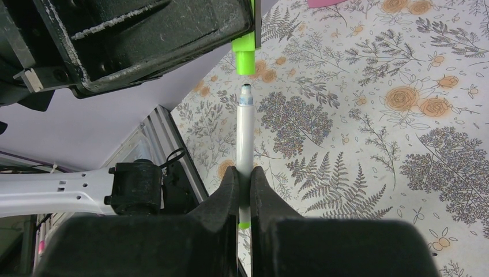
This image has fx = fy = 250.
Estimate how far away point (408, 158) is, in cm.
31.4
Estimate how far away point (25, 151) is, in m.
0.59
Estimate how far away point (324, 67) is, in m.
0.44
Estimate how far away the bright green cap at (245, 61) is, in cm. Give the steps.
Physical span ≈ 1.1 cm
Edge pixels: (245, 51), (245, 74)
Span in pixels = 74 - 51 = 23 px
Depth = focal length × physical span / span in pixels = 250 × 1.1 / 23 = 12.0 cm
